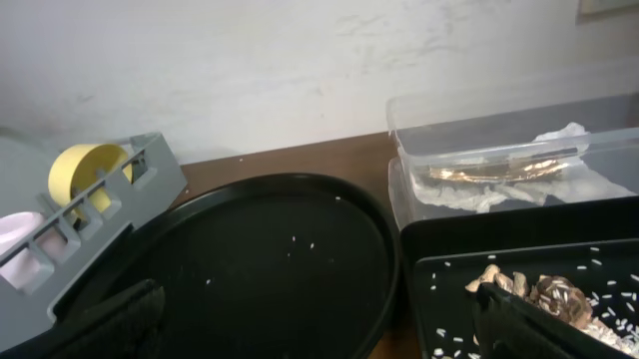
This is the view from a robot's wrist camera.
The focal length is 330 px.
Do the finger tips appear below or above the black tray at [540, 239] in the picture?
below
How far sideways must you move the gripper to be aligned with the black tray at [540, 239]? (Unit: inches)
right 8.1
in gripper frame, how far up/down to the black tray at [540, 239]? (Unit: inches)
down 4.1
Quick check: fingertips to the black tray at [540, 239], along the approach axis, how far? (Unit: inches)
7.0
